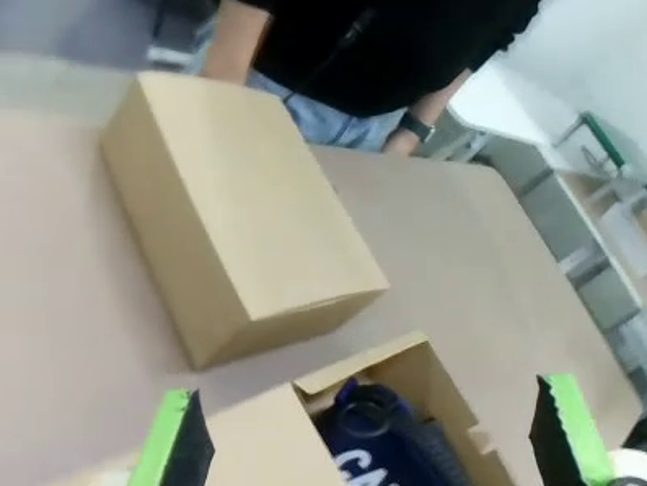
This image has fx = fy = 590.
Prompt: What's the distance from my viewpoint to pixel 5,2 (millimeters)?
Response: 1561 millimeters

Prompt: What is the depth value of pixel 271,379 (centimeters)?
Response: 50.4 centimeters

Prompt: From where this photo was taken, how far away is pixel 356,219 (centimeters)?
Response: 73.2 centimeters

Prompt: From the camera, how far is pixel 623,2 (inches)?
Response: 120.1 inches

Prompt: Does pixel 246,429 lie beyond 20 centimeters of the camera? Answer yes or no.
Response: yes

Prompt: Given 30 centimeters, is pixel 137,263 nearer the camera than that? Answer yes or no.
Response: no

